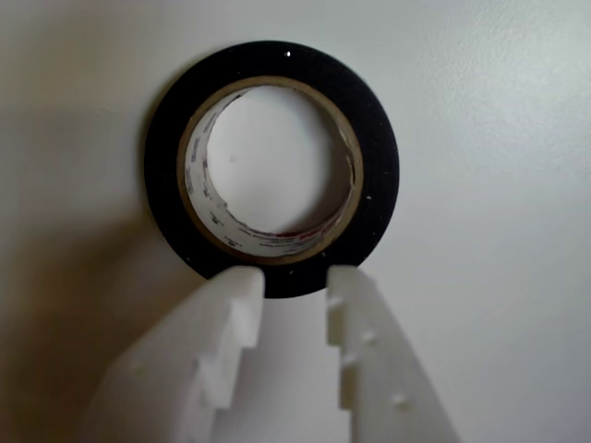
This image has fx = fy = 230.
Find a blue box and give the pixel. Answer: I can't find the blue box in this picture.
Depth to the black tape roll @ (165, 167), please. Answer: Depth: 4.5 inches.
